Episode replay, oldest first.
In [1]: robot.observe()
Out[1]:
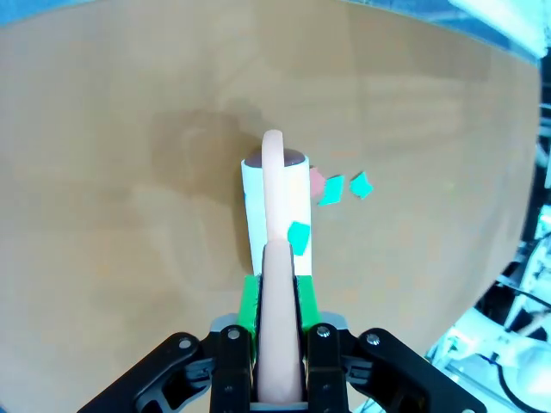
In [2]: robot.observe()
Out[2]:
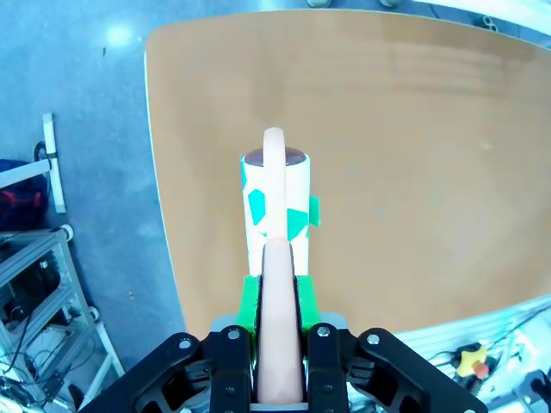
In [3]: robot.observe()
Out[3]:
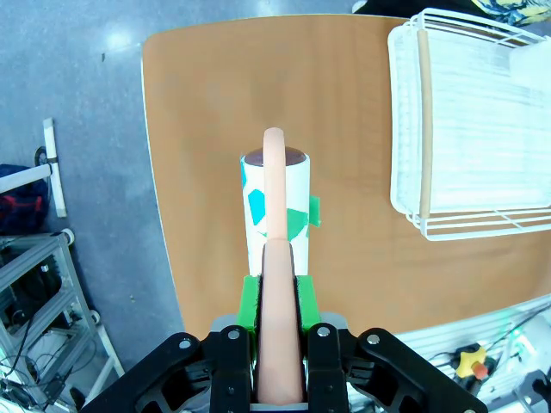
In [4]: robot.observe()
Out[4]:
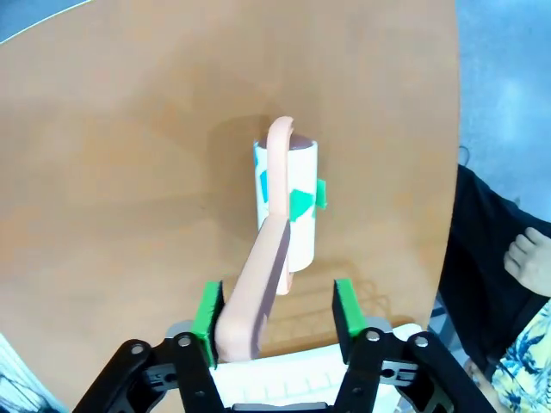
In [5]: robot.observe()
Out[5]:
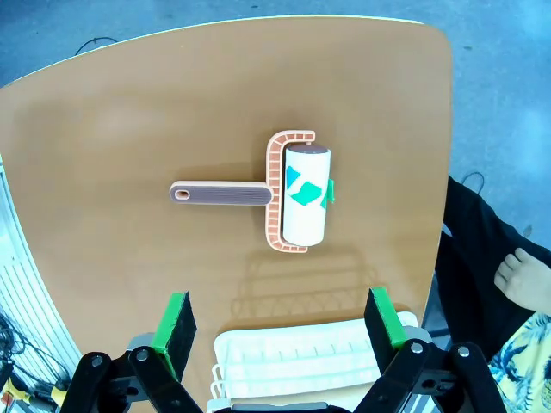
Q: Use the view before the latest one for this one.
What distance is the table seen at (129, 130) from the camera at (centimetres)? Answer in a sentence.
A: As far as I can tell, the table seen at (129, 130) is 21.8 centimeters from the camera.
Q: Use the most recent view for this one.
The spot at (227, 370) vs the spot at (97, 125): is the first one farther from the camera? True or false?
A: true
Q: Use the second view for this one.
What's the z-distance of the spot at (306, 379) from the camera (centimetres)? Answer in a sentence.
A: The range from the camera to the spot at (306, 379) is 9.6 centimeters.
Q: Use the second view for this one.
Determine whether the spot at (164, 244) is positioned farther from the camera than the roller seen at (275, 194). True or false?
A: true
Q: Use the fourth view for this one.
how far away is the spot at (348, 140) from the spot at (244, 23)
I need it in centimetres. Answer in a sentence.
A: The direct distance between the spot at (244, 23) and the spot at (348, 140) works out to 12.6 centimeters.
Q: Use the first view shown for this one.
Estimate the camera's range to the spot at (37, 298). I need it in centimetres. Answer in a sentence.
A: The spot at (37, 298) sits 16.1 centimeters from the camera.
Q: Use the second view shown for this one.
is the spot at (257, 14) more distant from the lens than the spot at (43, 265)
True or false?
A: false
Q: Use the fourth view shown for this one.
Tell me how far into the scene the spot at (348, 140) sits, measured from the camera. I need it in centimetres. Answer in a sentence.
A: In camera coordinates, the spot at (348, 140) has a depth of 25.2 centimeters.
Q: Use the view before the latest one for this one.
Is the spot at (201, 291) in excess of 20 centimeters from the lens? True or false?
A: true
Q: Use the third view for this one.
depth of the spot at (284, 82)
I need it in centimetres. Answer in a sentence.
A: Looking through the camera, the spot at (284, 82) is about 44.8 centimeters away.
